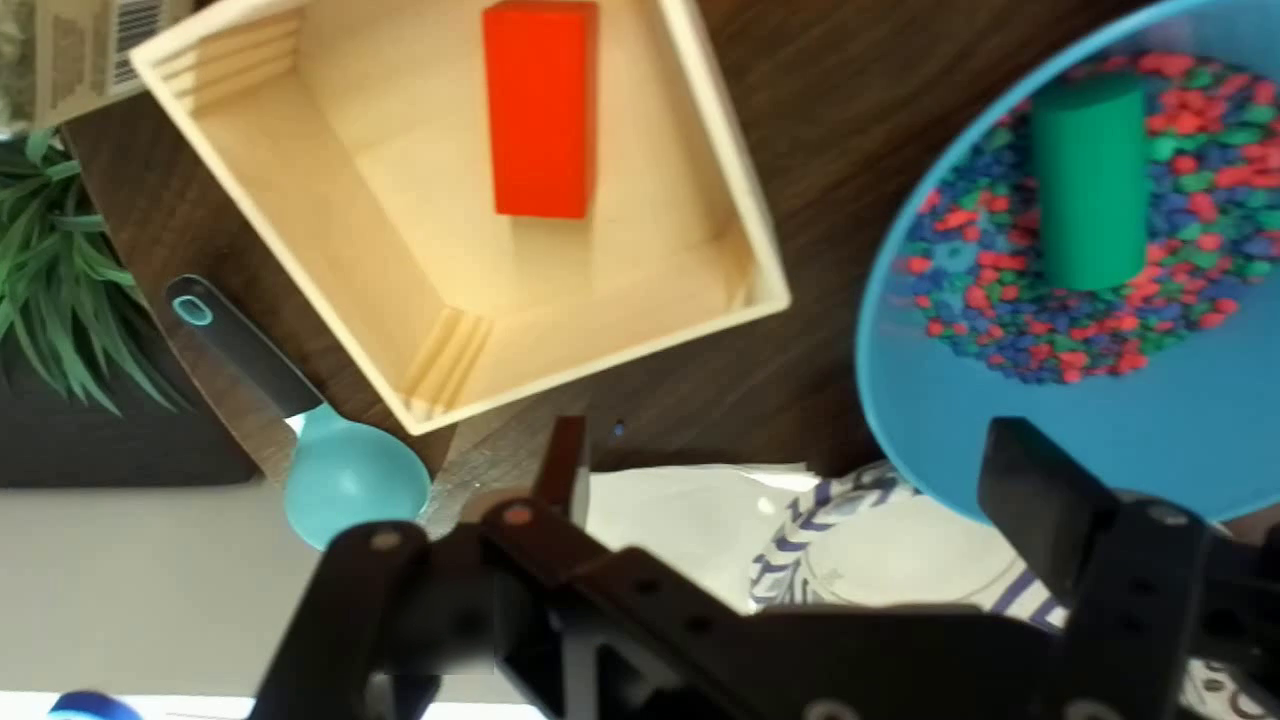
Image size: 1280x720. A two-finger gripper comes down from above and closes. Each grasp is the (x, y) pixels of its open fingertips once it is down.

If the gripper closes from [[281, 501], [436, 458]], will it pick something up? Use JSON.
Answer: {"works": true}

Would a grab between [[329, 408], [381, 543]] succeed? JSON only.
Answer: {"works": false, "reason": "slips"}

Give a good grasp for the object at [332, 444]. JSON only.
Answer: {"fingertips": [[275, 478], [443, 478]]}

